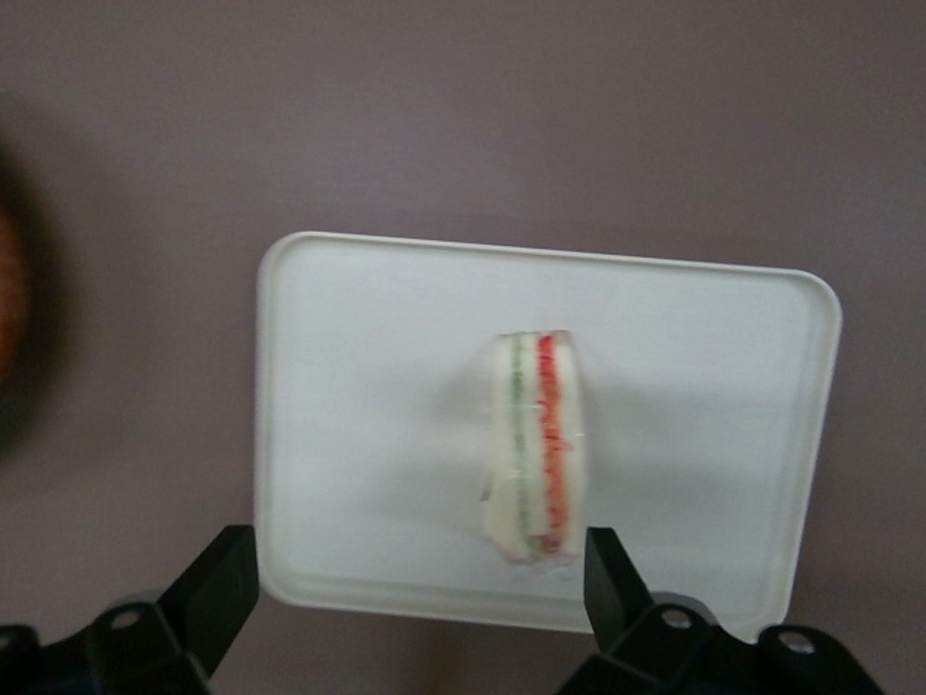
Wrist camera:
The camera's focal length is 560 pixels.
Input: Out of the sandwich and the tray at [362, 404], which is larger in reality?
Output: The tray
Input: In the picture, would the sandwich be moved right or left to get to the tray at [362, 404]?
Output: Left
